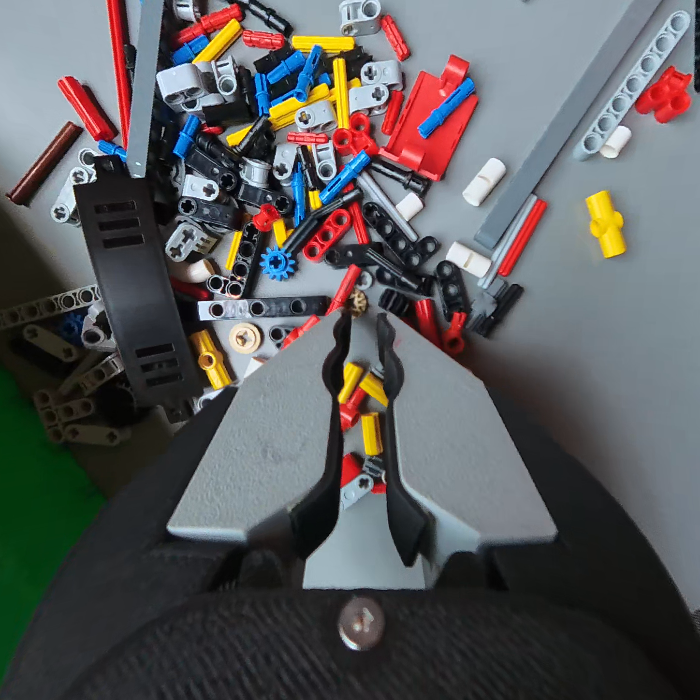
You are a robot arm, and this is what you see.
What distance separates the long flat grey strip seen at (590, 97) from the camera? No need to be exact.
14 cm
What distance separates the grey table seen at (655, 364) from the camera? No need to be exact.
15 cm
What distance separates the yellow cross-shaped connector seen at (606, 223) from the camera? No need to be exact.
14 cm
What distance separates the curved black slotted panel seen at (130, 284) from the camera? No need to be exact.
14 cm
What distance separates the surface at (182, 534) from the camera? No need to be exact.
7 cm
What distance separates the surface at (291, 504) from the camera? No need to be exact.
7 cm
